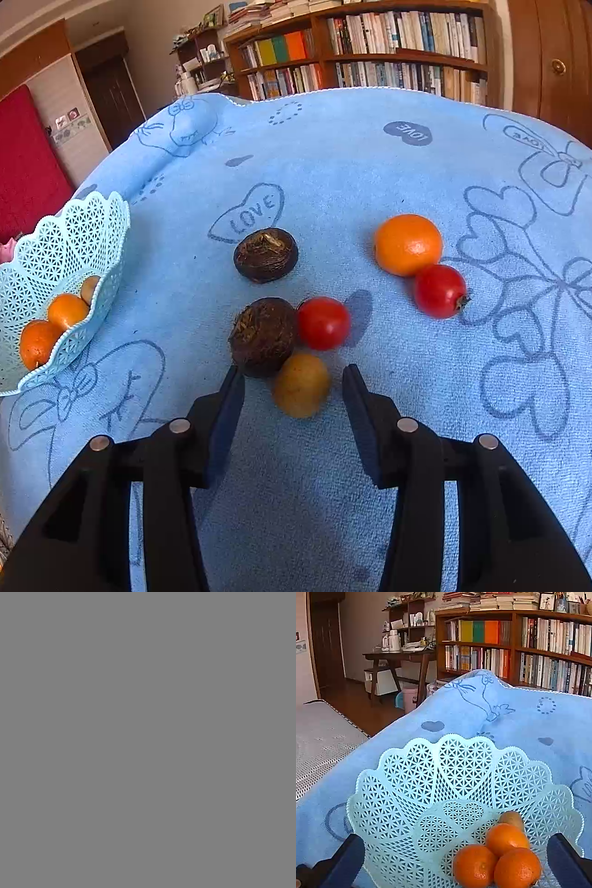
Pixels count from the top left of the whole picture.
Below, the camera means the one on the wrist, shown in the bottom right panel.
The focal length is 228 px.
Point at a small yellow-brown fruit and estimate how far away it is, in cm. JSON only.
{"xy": [512, 821], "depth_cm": 22.1}
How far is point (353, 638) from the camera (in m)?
3.72
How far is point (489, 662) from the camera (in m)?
1.60
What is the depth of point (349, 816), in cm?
16.8
